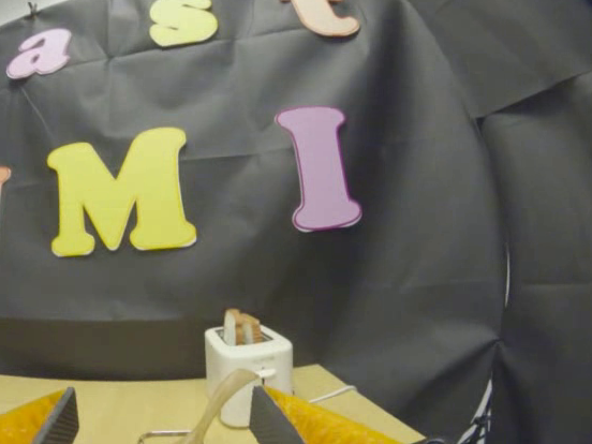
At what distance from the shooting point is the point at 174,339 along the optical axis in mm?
690

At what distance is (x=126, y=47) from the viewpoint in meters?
0.80

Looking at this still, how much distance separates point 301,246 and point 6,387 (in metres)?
0.77

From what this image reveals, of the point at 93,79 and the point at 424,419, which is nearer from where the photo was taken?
the point at 424,419

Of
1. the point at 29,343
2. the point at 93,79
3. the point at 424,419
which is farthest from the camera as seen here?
the point at 93,79

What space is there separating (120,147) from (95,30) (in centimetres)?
49.8

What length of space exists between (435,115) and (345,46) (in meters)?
0.29

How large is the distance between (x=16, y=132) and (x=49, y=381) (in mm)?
772

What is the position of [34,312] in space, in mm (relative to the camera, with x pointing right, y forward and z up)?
(-587, 622, -232)

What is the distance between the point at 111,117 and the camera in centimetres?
75.3

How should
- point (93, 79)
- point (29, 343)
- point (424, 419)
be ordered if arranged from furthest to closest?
point (93, 79) > point (424, 419) > point (29, 343)

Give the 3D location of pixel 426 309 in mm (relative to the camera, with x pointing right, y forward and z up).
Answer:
(315, 754, -203)

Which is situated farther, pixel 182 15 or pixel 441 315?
pixel 182 15

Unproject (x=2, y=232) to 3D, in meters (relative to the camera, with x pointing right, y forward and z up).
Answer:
(-0.707, 0.650, -0.006)

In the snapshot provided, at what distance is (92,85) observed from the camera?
0.77 m

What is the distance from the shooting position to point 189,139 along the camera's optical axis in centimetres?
76.4

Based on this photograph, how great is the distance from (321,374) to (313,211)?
407mm

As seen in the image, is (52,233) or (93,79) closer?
(52,233)

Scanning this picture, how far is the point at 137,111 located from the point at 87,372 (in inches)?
28.98

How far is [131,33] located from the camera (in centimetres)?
80.7

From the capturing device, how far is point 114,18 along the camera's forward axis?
2.669 ft

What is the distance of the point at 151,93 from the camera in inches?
30.88

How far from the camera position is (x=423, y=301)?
2.485ft
